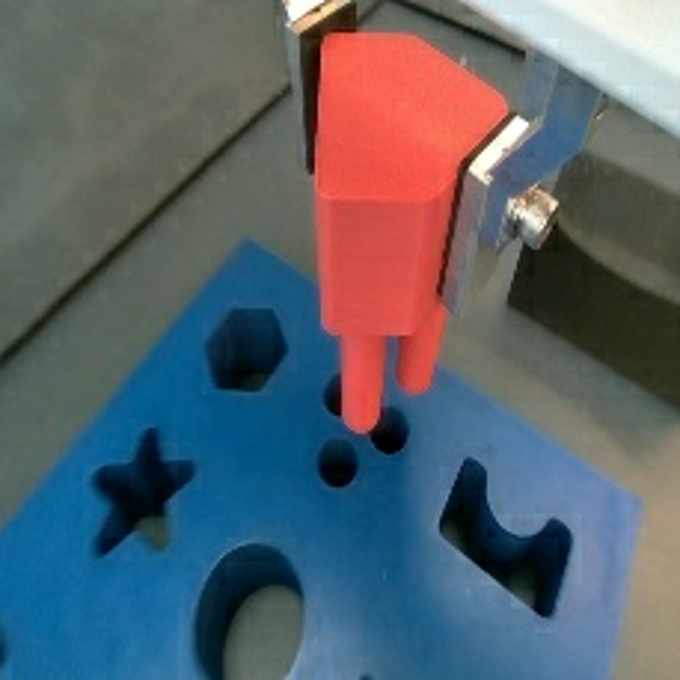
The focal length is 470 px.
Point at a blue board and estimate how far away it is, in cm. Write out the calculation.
Position in the image: (503, 524)
Edges: (63, 461), (580, 461)
Size in pixels = 580 − 63 = 517 px
True size ≈ 23.5 cm
Depth = focal length × true size ÷ size in pixels = 470 × 23.5 ÷ 517 = 21.4 cm
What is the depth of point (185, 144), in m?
0.377
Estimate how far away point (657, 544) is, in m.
0.239
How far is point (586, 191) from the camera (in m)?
0.337
